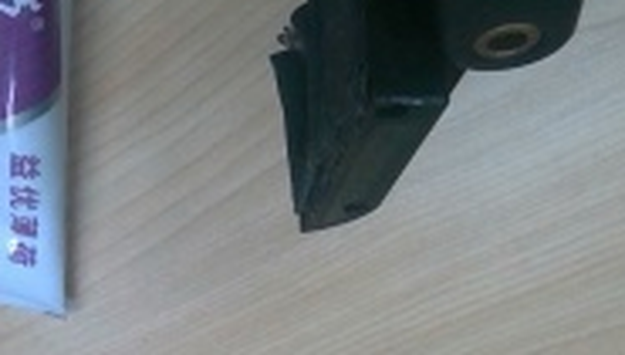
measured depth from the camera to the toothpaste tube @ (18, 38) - 0.173 m.
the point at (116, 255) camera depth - 0.221 m.
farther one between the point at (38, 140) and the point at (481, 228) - The point at (481, 228).
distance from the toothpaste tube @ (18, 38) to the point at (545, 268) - 0.167 m.
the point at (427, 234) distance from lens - 0.228 m.
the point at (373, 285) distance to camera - 0.233 m.
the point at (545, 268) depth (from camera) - 0.235 m.
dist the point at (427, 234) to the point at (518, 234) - 0.027 m.
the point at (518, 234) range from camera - 0.230 m.
